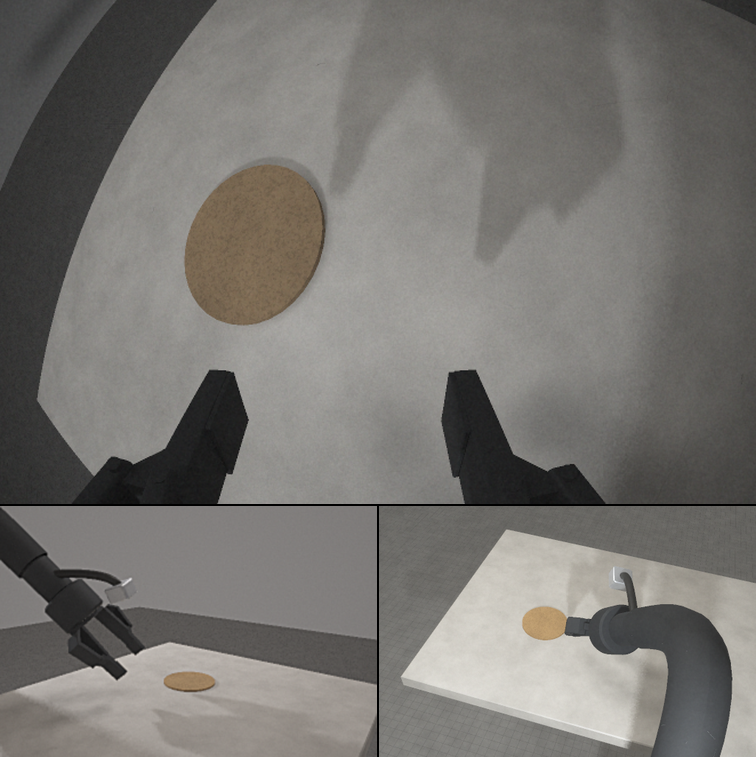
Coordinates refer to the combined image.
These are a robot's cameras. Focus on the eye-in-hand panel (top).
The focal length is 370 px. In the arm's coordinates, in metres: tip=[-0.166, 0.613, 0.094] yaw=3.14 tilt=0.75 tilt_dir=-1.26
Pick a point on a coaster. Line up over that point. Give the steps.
Coaster: at (254, 244)
Spot straight below the gripper: (381, 390)
Offset right in the picture ≈ -0.072 m
Offset up in the picture ≈ 0.080 m
Picture right, in the arm's axes = (cos(yaw), sin(yaw)) = (cos(3.14), sin(3.14)) = (-1.000, 0.002)
Picture up, in the arm's axes = (-sin(yaw), cos(yaw)) = (-0.002, -1.000)
Move = offset right * picture right + offset up * picture up = -0.072 * (-1.000, 0.002) + 0.080 * (-0.002, -1.000) = (0.072, -0.080) m
Target = tip + move = (-0.166, 0.613) + (0.072, -0.080) = (-0.094, 0.533) m
Length of the move = sqrt(0.072^2 + (-0.080)^2) = 0.108 m
Lined up to begin with (within 0.02 m)? 0.108 >= 0.02, so no
